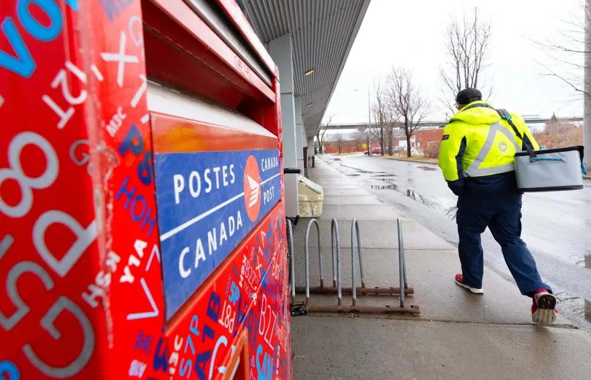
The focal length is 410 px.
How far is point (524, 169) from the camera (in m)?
2.553
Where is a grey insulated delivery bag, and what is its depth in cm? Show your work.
Pixel: (547, 166)
Edges: (497, 111), (582, 183)
Span in the image = sqrt((582 - 497)**2 + (183 - 111)**2) = 111 px
Physical span ~ 68.4 cm
Depth = focal length * physical span / span in the image = 410 * 68.4 / 111 = 252.6 cm
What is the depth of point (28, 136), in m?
0.748
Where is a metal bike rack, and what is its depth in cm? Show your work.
Pixel: (338, 277)
Edges: (291, 254), (418, 306)
Span in the image = sqrt((418 - 291)**2 + (306 - 254)**2) = 137 px
Physical span ~ 94.8 cm
Depth = focal length * physical span / span in the image = 410 * 94.8 / 137 = 283.7 cm
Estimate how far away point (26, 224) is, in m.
0.755
